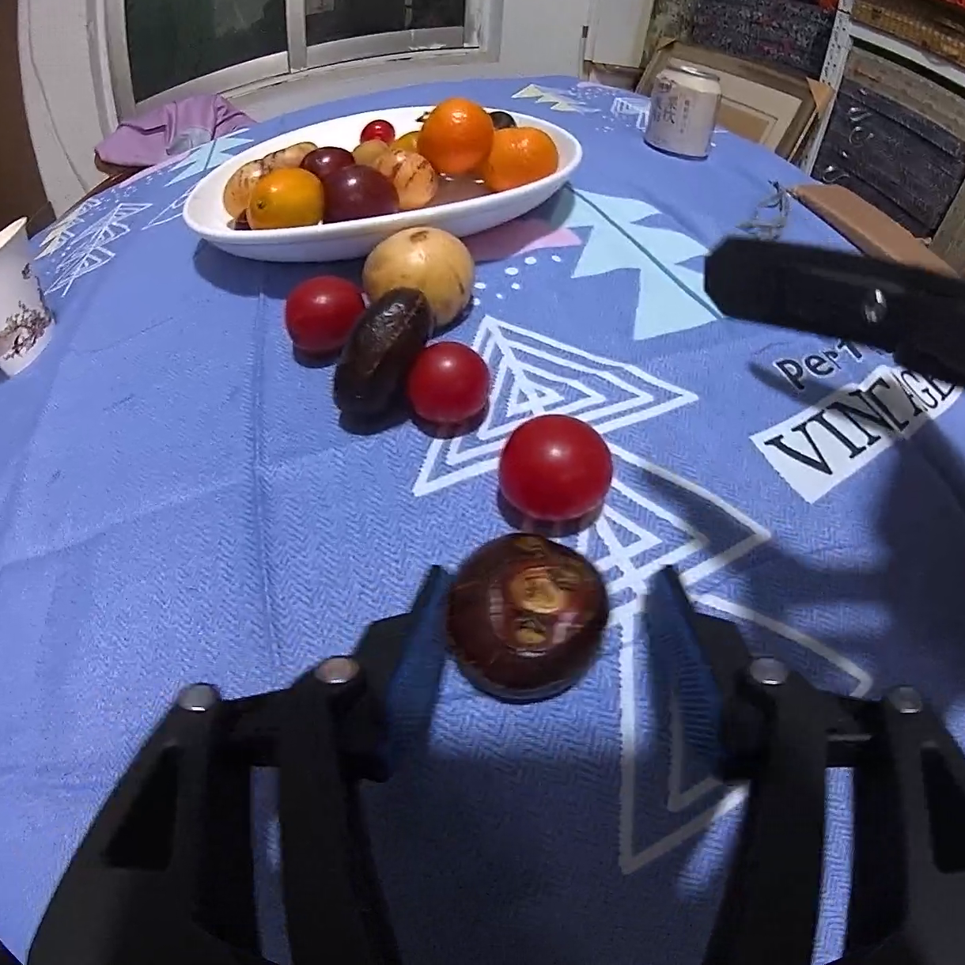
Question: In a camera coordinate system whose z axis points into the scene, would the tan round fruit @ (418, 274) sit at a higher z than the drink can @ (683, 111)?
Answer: no

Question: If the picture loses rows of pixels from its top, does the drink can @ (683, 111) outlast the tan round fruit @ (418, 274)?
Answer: no

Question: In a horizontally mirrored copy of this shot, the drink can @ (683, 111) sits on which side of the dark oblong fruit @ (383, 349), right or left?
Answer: left

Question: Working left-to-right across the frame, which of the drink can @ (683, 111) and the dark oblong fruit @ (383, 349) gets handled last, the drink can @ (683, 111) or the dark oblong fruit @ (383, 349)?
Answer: the drink can

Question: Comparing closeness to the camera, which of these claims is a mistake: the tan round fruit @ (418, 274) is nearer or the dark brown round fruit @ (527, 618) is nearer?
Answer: the tan round fruit is nearer

